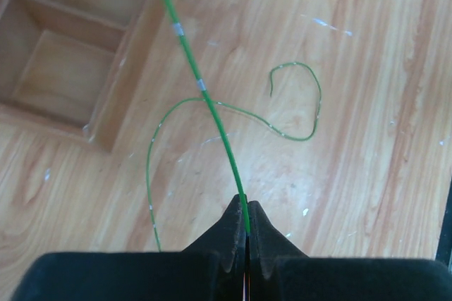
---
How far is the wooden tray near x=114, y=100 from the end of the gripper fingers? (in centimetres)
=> The gap between the jaw tips and the wooden tray near x=114, y=100 is about 14.3 cm.
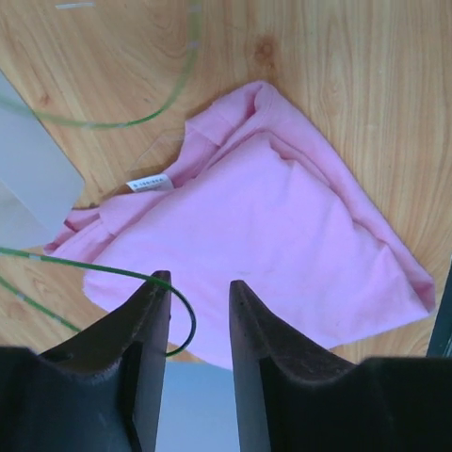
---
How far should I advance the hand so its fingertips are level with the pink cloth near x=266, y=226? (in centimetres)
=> The along-axis distance from the fingertips to the pink cloth near x=266, y=226 works out to 9.6 cm.
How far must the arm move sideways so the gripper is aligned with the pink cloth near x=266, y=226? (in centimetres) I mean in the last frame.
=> The horizontal offset in the image from the tool tip to the pink cloth near x=266, y=226 is 4.2 cm to the right.
